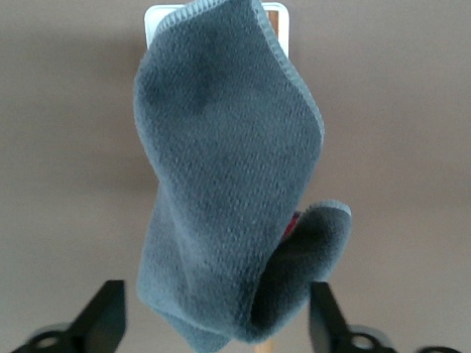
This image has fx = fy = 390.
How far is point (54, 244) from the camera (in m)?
0.351
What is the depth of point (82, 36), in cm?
28.6
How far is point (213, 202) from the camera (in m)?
0.155
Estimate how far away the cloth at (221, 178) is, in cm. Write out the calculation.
Actual size ≈ 13.9 cm
Opposite edges: (171, 13), (270, 336)
Size in pixels = √((270 - 171)² + (336 - 13)²) = 338 px
Depth = focal length × actual size / size in pixels = 390 × 13.9 / 338 = 16.0 cm
